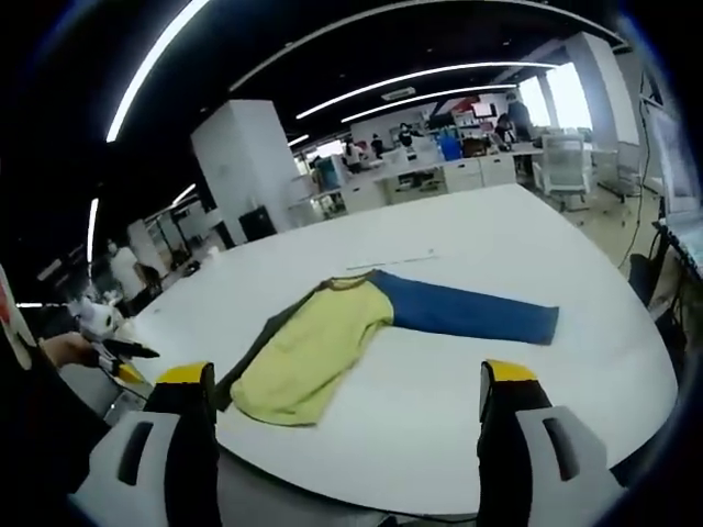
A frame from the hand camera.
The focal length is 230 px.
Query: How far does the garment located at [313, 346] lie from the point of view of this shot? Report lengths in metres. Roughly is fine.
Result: About 0.44 m
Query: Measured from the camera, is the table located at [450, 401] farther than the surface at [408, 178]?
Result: No
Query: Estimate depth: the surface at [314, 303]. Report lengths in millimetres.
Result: About 590 mm
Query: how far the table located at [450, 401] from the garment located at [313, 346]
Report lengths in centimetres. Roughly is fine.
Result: About 28 cm
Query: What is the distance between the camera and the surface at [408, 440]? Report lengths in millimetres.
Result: About 223 mm
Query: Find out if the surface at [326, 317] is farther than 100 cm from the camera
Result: No
